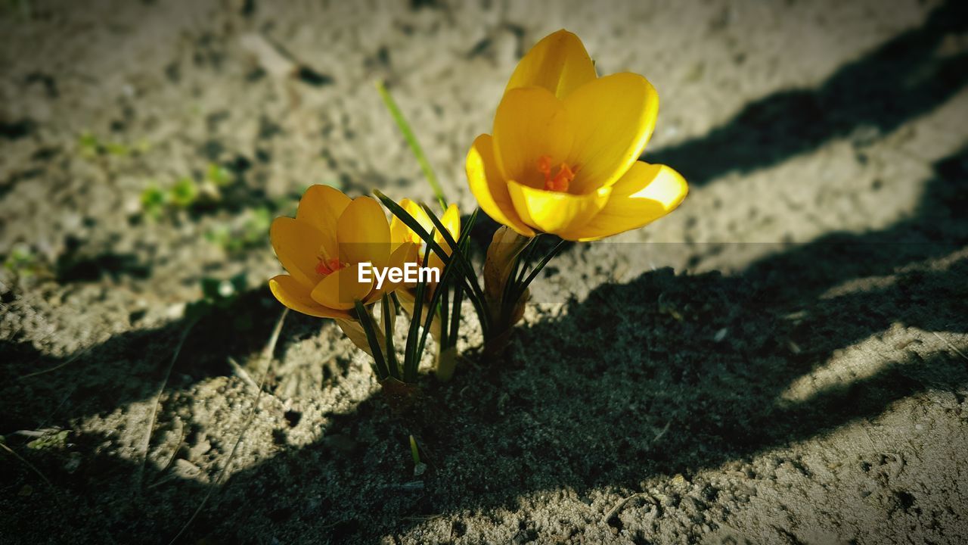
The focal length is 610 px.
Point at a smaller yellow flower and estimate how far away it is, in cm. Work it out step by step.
Position in the image: (333, 253)
Edge pixels: (280, 302), (381, 209)
Size in the image = sqrt((381 - 280)**2 + (302 - 209)**2) = 137 px
Actual size ~ 2.8 cm
Distance = focal length * actual size / size in the image = 610 * 2.8 / 137 = 12.5 cm
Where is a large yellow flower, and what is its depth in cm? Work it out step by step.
Position in the image: (572, 148)
Edge pixels: (512, 75), (638, 226)
Size in the image = sqrt((638 - 512)**2 + (226 - 75)**2) = 197 px
Actual size ~ 4.0 cm
Distance = focal length * actual size / size in the image = 610 * 4.0 / 197 = 12.4 cm
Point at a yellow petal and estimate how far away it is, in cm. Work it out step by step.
Position in the image: (635, 202)
Edge pixels: (569, 240), (678, 175)
Size in the image = sqrt((678 - 569)**2 + (240 - 175)**2) = 127 px
Actual size ~ 2.5 cm
Distance = focal length * actual size / size in the image = 610 * 2.5 / 127 = 12.0 cm
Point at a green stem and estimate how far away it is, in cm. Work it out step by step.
Position in the image: (412, 142)
Edge pixels: (377, 80), (446, 209)
Size in the image = sqrt((446 - 377)**2 + (209 - 80)**2) = 146 px
Actual size ~ 4.0 cm
Distance = focal length * actual size / size in the image = 610 * 4.0 / 146 = 16.7 cm
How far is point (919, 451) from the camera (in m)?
0.147
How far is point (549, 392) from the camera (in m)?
0.170
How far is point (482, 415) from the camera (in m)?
0.166
